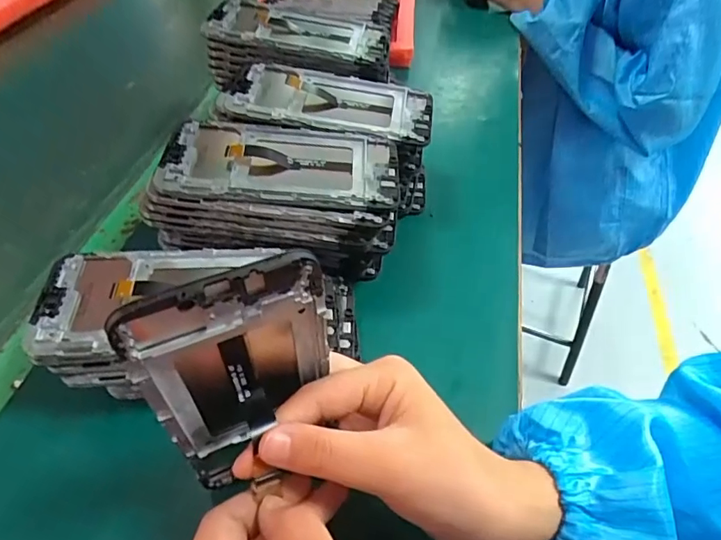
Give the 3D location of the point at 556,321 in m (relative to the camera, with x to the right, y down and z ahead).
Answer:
(0.555, 0.145, 1.405)

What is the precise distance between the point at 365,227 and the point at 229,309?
16.2 centimetres

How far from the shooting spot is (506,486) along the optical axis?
0.702 feet

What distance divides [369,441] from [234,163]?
8.39 inches

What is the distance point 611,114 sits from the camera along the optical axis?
67.3 cm

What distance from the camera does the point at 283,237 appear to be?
0.330m

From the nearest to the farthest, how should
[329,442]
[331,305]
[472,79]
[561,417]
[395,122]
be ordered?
[329,442] → [561,417] → [331,305] → [395,122] → [472,79]

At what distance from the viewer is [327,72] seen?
419mm

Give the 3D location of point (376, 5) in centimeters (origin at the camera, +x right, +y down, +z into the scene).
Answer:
(1.8, -30.5, 57.1)

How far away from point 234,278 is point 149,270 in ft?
0.549

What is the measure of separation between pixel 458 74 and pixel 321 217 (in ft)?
1.206

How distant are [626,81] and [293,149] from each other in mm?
508

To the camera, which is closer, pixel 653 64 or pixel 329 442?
pixel 329 442

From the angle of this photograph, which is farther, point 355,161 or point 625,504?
point 355,161

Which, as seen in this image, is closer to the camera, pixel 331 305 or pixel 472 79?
pixel 331 305

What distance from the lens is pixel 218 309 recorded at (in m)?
0.172

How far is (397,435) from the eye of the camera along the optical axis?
0.685 ft

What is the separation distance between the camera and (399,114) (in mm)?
397

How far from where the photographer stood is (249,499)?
0.199 metres

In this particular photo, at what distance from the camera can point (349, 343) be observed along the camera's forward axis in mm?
321

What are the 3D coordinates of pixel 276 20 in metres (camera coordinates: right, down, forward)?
(-0.077, -0.229, 0.456)

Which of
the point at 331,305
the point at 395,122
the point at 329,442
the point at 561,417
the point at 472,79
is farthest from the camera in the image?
the point at 472,79

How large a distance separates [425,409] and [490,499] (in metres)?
0.045
